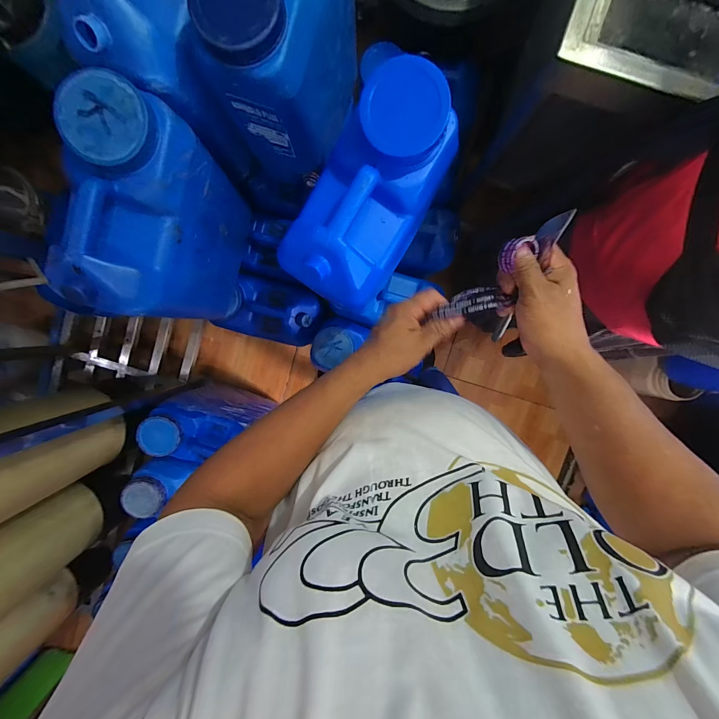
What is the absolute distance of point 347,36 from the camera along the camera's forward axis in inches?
23.55

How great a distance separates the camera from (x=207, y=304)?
0.73m

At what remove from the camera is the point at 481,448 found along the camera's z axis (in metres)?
0.30

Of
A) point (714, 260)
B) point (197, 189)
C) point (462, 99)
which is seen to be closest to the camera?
point (714, 260)

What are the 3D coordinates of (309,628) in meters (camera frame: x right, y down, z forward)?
(-0.026, 0.140, 0.164)

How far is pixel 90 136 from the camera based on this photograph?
1.426 ft

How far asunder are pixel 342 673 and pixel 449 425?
214 millimetres

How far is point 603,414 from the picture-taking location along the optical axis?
0.29m

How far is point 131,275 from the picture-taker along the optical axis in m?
0.49

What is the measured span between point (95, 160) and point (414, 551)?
614 mm

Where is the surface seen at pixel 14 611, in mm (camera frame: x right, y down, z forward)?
(-907, 663, 831)

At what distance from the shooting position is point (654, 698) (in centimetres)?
13.3

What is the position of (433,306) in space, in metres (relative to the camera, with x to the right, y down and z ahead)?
(0.080, -0.057, 0.341)

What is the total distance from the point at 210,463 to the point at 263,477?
0.173ft

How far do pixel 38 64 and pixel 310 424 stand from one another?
0.74m

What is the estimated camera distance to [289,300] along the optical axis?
0.96 meters

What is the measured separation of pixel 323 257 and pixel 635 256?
0.44 meters

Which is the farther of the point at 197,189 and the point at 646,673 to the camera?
the point at 197,189

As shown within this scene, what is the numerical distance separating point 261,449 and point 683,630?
30.4 centimetres

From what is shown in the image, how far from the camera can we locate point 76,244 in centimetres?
44.9

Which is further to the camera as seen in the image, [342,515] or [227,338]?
[227,338]

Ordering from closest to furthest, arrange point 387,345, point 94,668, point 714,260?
point 94,668 < point 387,345 < point 714,260

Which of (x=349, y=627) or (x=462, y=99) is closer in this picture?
(x=349, y=627)
